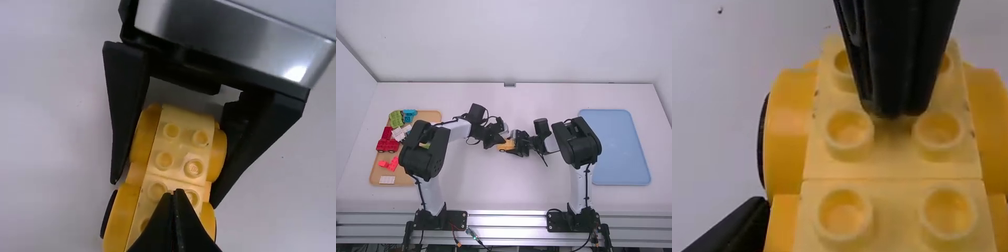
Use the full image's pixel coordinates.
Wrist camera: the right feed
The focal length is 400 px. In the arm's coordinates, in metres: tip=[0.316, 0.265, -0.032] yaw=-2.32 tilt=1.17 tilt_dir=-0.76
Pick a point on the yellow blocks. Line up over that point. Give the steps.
Yellow blocks: pixel (892, 148)
Where the gripper would land: (892, 217)
Gap right in the image ≈ -0.001 m
Gap up in the image ≈ 0.000 m
Image right, in the arm's axes = (cos(yaw), sin(yaw)) = (cos(-2.32), sin(-2.32)) = (-0.681, -0.732)
Image up, in the arm's axes = (-sin(yaw), cos(yaw)) = (0.732, -0.681)
Move = gap right × image right + gap up × image up = -0.001 × (-0.681, -0.732) + 0.000 × (0.732, -0.681) = (0.001, 0.001) m
Goal = tip + move = (0.316, 0.265) + (0.001, 0.001) = (0.317, 0.266) m
Length of the move = √(0.001² + 0.001²) = 0.001 m
Lined up before moving (within 0.02 m)? 0.001 < 0.02, so yes
